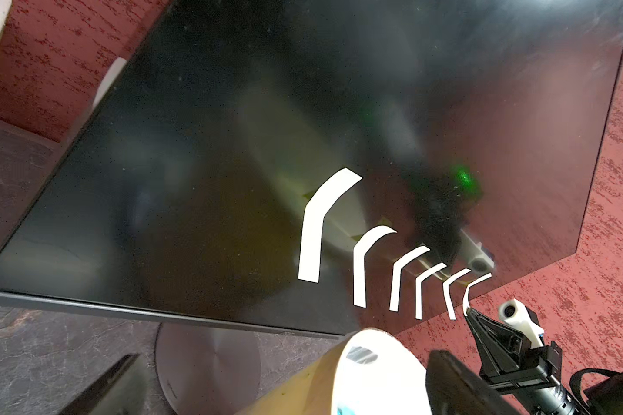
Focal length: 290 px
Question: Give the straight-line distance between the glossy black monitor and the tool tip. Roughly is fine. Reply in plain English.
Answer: The distance from the fingertips to the glossy black monitor is 5 inches.

